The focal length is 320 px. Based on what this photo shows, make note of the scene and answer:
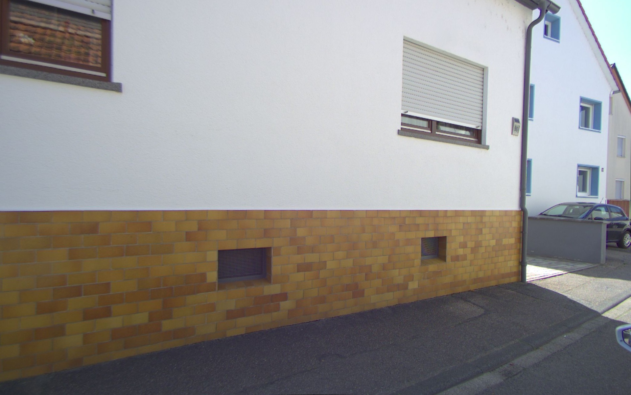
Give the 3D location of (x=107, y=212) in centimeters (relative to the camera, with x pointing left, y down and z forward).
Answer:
(179, 11, 275)

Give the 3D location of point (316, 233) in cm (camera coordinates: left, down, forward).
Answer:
(1, 38, 380)

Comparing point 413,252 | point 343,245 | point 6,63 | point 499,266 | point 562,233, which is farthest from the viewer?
point 562,233

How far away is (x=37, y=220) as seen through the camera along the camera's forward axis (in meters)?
2.51

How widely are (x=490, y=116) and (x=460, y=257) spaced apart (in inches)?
94.1

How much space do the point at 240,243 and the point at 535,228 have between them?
946 cm

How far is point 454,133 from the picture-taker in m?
5.22

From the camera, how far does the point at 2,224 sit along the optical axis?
2.42 metres

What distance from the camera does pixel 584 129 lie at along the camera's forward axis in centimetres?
1449

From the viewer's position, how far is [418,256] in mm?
4875

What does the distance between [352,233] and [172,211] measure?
2090 mm

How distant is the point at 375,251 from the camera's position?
4.23 m

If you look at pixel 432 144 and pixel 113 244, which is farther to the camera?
pixel 432 144

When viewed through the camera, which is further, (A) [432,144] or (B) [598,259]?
(B) [598,259]

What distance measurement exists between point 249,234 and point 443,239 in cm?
313

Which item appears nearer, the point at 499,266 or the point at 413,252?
the point at 413,252

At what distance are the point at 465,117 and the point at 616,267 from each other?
18.7ft

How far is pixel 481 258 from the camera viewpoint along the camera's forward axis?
547cm

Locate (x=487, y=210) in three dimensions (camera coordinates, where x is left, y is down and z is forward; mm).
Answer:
(-2922, 175, 5565)

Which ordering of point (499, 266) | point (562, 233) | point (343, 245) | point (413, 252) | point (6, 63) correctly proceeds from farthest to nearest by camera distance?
point (562, 233) > point (499, 266) > point (413, 252) > point (343, 245) > point (6, 63)

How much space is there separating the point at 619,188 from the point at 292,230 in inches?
1156

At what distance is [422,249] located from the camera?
497cm

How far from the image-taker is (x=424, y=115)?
184 inches
